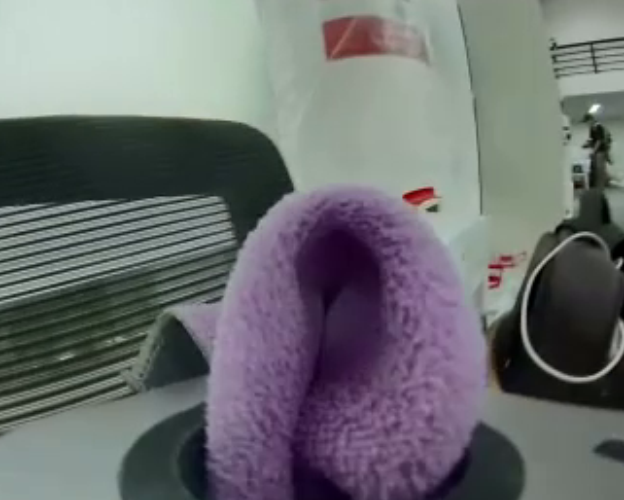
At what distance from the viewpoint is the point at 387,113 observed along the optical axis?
364 millimetres

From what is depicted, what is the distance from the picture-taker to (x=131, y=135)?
0.13 m

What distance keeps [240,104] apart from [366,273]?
90.6 cm

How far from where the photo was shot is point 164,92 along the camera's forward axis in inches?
25.71

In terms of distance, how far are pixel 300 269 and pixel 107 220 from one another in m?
0.10

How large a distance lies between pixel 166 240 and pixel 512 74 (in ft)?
5.71

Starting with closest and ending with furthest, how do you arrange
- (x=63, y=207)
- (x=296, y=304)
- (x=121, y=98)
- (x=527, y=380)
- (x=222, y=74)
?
(x=296, y=304)
(x=63, y=207)
(x=527, y=380)
(x=121, y=98)
(x=222, y=74)

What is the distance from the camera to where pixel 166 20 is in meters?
0.61

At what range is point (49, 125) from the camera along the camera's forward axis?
104 mm

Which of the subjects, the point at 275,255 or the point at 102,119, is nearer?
the point at 275,255

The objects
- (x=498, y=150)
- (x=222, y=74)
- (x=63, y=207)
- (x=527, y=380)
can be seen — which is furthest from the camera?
(x=498, y=150)

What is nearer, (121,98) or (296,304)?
(296,304)

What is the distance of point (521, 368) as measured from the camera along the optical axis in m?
0.29

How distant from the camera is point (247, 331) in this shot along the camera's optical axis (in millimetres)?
62

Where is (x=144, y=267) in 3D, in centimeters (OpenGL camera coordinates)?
(-7.5, -0.9, -12.2)

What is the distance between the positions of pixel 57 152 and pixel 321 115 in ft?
1.05

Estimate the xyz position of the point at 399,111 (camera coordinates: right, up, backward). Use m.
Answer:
(0.122, 0.190, -0.369)

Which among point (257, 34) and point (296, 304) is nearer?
point (296, 304)

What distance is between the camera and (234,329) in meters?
0.06

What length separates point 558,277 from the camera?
0.898ft

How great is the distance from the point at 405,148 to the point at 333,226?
0.37 m

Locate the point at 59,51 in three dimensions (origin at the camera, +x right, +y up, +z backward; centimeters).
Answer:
(-58.3, 43.3, -45.0)

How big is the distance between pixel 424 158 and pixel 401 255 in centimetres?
40.9
